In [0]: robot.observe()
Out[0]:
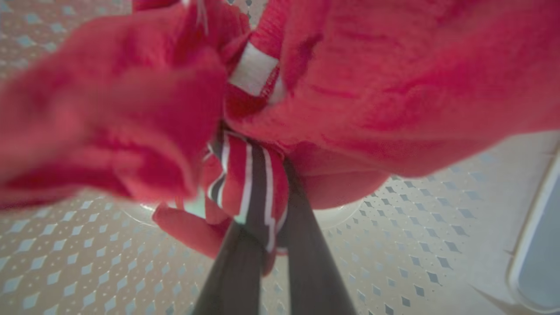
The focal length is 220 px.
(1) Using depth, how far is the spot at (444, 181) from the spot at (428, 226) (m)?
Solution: 0.039 m
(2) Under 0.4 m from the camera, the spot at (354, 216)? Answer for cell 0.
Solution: Yes
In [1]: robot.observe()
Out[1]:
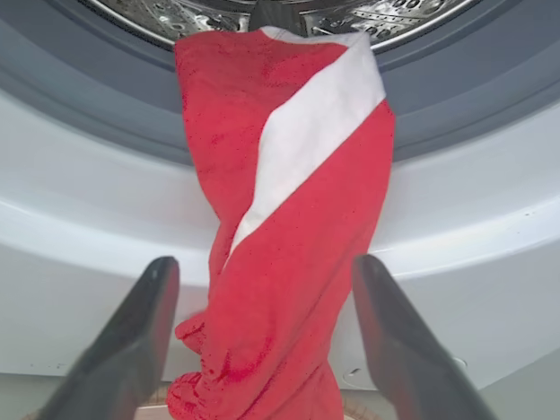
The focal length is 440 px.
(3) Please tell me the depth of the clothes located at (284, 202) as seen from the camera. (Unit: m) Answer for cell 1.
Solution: 0.197 m
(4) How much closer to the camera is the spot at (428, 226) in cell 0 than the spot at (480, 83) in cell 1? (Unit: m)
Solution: 0.034 m
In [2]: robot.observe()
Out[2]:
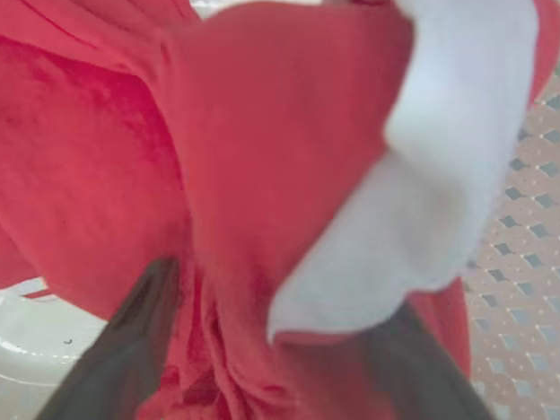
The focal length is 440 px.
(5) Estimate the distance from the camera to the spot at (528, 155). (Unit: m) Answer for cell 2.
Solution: 0.200 m
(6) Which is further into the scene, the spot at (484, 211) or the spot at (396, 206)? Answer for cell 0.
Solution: The spot at (396, 206)
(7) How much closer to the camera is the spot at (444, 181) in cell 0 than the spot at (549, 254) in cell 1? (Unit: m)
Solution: 0.101 m
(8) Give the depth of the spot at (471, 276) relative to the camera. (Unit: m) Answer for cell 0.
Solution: 0.137 m
